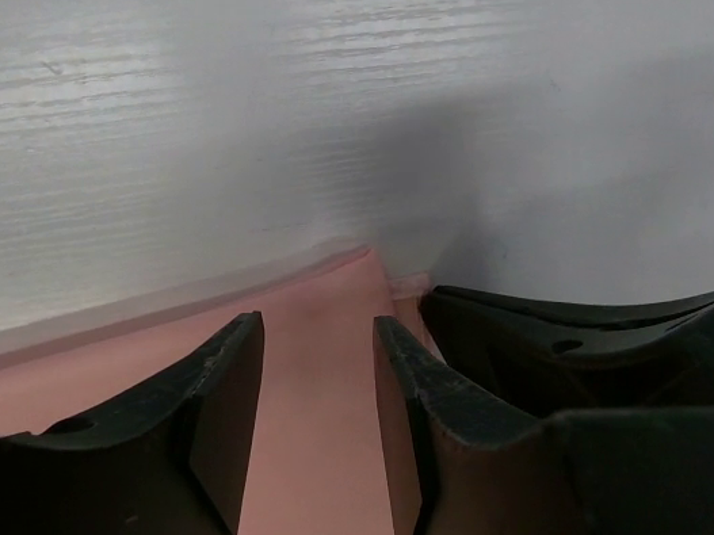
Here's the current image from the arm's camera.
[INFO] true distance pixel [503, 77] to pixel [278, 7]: 84 mm
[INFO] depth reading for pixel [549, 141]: 207 mm
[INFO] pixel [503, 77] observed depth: 194 mm
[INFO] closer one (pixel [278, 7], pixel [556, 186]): pixel [278, 7]
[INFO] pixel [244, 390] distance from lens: 128 mm
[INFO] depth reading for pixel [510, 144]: 203 mm
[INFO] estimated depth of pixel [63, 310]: 184 mm
